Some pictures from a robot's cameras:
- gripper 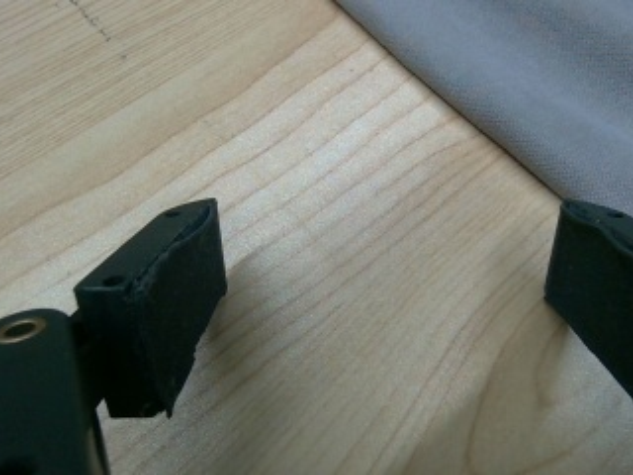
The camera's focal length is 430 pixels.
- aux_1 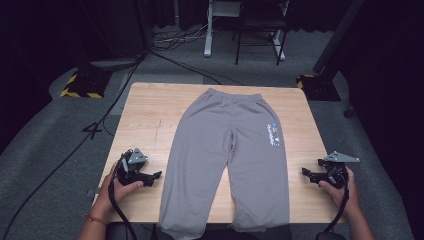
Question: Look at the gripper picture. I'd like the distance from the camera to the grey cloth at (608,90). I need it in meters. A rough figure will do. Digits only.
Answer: 0.12

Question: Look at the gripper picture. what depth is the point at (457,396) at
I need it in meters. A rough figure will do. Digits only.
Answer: 0.09

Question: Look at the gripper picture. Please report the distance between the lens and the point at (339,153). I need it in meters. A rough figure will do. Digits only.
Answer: 0.12

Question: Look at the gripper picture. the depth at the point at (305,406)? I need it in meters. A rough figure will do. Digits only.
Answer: 0.10

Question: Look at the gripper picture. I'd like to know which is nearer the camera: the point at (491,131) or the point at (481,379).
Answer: point at (481,379)

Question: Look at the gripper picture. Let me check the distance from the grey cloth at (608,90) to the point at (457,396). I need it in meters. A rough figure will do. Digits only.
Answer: 0.10

